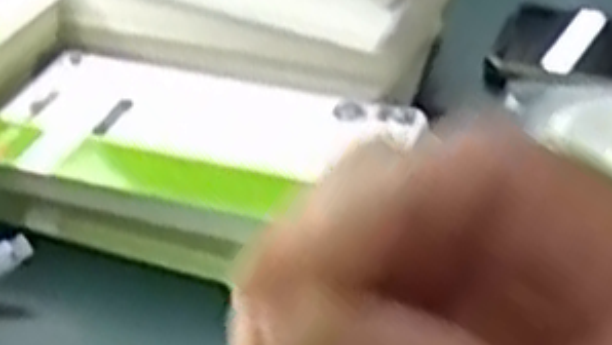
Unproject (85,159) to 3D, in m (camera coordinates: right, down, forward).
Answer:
(-0.093, -0.006, 0.588)

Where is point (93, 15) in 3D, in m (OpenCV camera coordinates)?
(-0.104, -0.077, 0.685)

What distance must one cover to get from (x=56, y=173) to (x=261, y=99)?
0.11 metres

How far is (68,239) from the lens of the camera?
61.0 centimetres

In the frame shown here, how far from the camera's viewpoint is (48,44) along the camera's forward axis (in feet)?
2.25

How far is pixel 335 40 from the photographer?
2.074 ft

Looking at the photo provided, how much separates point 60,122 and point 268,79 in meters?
0.10

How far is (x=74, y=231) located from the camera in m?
0.61

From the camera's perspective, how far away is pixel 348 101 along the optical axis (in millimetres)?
628

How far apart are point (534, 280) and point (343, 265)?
34 millimetres

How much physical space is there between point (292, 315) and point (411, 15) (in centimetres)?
43.2

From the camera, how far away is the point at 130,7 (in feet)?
2.22

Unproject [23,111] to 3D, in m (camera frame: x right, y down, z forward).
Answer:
(-0.128, -0.027, 0.631)

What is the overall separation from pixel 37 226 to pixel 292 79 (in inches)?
5.43

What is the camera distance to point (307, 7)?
0.63 m

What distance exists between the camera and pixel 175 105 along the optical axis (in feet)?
2.09

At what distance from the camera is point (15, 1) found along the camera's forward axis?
655 mm

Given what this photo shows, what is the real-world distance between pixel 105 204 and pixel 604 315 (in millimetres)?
379
